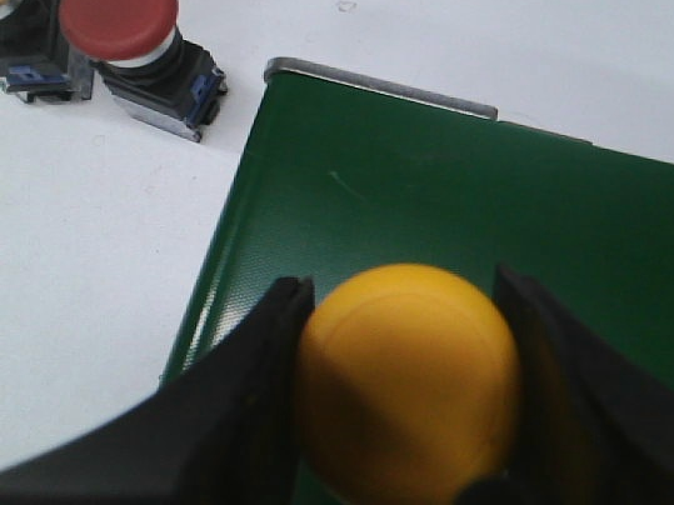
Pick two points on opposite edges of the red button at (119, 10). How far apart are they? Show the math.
Real size ≈ 3.9 cm
Edges: (60, 10), (176, 10)
Size in pixels = 176 − 60 = 116 px
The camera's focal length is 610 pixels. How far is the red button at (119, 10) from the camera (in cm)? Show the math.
Depth = focal length × real size / size in pixels = 610 × 3.9 / 116 = 20.5 cm
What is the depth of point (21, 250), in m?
0.25
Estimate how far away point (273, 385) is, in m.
0.09
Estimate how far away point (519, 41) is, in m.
0.30
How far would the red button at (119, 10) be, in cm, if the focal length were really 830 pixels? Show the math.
Depth = focal length × real size / size in pixels = 830 × 3.9 / 116 = 27.9 cm
